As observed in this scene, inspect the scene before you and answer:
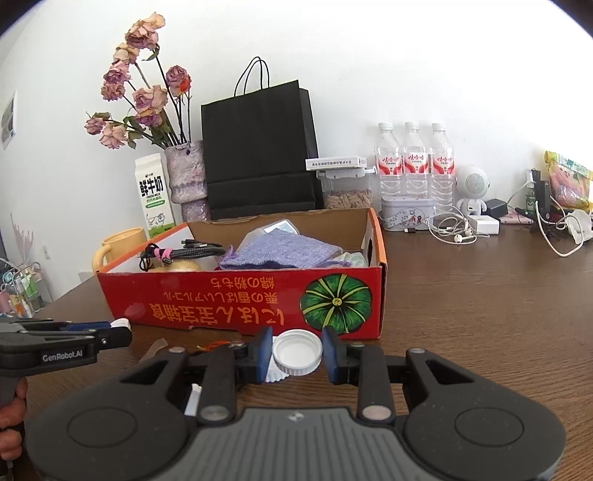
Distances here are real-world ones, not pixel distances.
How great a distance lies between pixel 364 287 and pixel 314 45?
2.097 ft

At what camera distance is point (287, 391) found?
18.9 cm

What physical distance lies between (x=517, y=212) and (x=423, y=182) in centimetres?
27.4

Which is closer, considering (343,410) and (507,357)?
(343,410)

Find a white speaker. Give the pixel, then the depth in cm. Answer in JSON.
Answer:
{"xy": [473, 187], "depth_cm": 50.0}

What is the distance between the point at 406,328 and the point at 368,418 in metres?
0.205

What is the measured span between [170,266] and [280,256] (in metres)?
0.131

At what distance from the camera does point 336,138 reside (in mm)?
602

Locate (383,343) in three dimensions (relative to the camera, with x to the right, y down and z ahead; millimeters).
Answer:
(74, 66, 225)

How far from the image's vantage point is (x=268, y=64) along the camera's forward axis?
55.8cm

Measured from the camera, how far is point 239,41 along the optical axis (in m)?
0.542

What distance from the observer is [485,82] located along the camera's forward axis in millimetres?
439

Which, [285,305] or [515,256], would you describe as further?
[515,256]

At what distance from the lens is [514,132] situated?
464 mm

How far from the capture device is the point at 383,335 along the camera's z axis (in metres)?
0.236

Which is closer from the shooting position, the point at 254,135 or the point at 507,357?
the point at 507,357

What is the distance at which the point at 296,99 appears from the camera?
478 mm

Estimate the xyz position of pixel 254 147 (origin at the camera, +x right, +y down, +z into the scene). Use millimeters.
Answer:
(-92, -258, 552)
